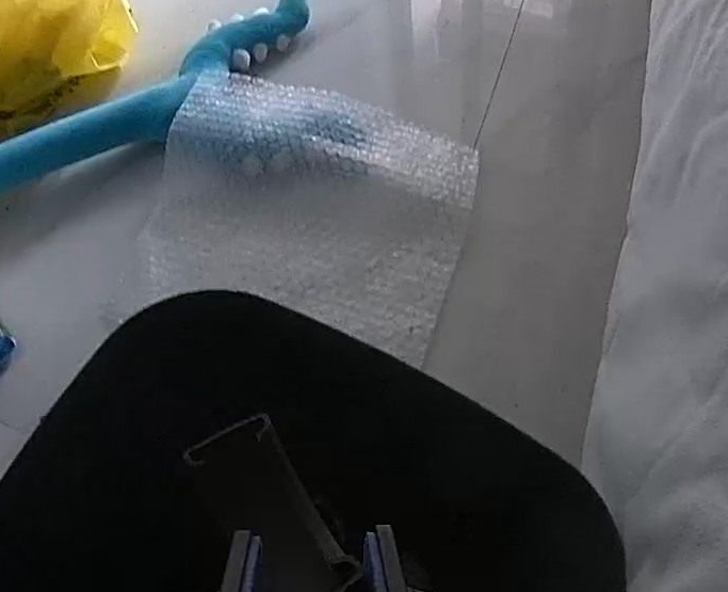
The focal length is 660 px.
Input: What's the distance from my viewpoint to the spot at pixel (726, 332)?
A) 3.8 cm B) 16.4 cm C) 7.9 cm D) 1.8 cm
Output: B)
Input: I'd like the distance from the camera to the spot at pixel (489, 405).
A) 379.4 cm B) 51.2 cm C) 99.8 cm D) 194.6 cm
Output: B)
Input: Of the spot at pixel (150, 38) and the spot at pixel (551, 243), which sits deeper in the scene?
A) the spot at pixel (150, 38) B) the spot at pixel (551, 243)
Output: A)
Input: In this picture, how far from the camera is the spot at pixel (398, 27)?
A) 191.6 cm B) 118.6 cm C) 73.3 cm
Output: C)
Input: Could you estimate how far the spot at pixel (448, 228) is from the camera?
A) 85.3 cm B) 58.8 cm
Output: B)
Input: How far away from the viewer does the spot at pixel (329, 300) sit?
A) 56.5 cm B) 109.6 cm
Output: A)
